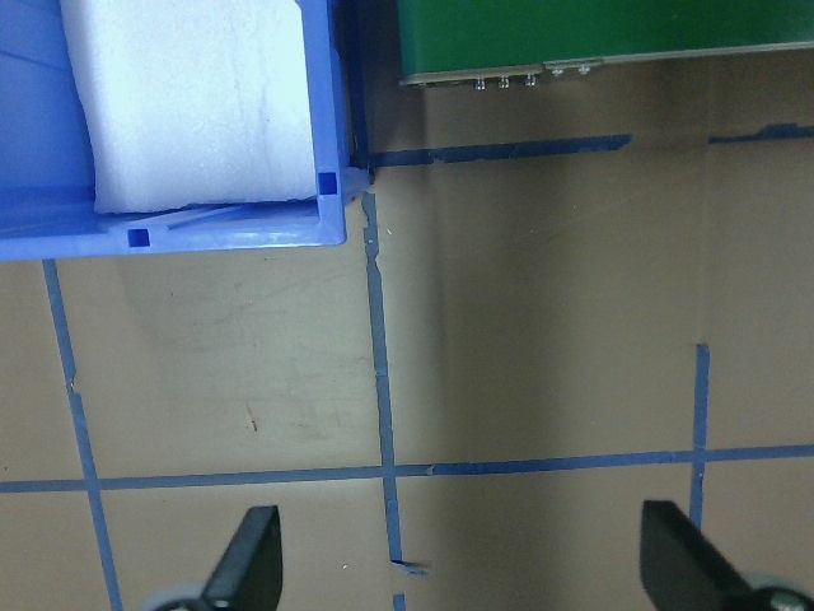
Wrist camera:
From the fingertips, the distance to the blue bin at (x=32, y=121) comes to 33.9 cm.
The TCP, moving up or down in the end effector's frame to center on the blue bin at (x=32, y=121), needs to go 14.4 cm up.
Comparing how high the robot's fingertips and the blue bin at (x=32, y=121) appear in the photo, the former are lower.
